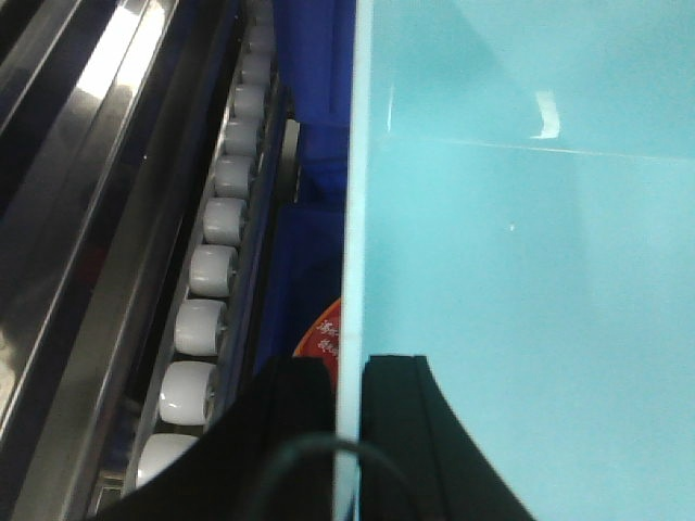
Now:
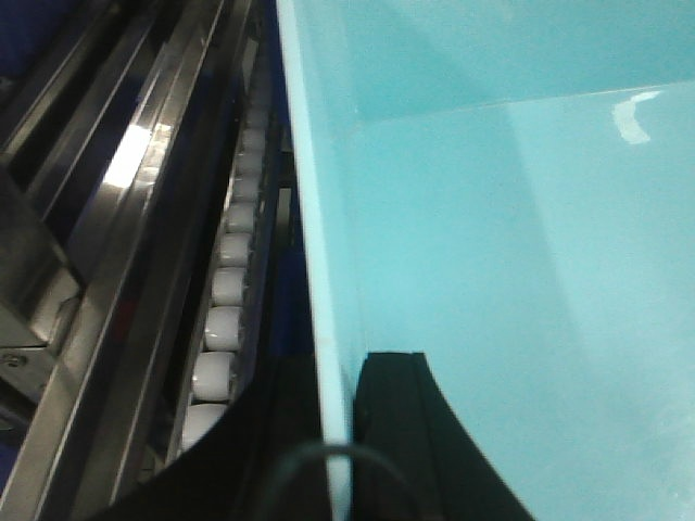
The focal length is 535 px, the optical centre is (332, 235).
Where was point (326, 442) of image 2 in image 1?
moved
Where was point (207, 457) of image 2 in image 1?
on the gripper
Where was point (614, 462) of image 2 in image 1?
out of view
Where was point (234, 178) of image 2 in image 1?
[224, 120]
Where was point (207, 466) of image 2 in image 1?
on the gripper
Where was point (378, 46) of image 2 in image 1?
out of view
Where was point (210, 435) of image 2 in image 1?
on the gripper
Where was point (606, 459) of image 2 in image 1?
out of view
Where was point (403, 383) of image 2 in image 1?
on the gripper
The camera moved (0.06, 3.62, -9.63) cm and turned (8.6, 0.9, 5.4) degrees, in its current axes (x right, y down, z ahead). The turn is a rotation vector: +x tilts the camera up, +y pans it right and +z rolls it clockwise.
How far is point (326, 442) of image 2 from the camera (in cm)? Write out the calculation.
Match in image 1: it moved, so can't triangulate
Depth by eye: about 8.2 cm
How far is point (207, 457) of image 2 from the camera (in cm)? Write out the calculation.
Match in image 1: it moves with the camera, so can't triangulate
Depth by eye: about 7.7 cm
